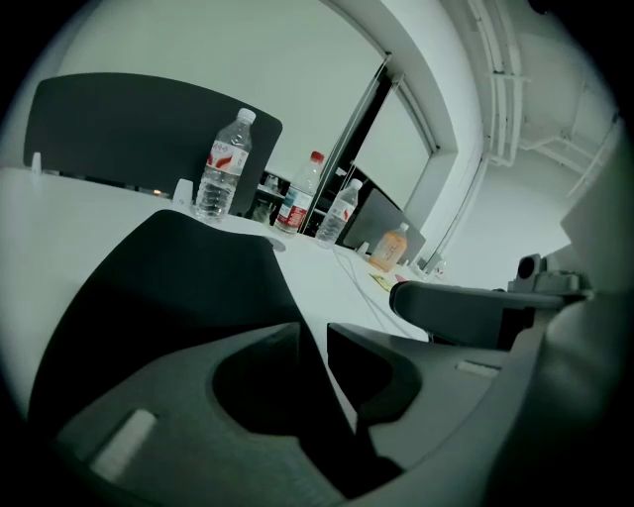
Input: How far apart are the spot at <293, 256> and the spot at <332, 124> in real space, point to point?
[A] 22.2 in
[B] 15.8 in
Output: [A]
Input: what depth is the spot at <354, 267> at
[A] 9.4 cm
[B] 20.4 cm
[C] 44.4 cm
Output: [C]
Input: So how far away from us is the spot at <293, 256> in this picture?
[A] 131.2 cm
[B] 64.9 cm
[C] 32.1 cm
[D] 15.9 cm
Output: [C]
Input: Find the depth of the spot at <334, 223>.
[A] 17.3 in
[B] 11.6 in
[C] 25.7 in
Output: [A]
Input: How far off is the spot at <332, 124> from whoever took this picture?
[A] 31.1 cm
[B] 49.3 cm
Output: [B]
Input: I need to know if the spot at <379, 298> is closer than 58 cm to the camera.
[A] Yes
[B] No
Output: [A]
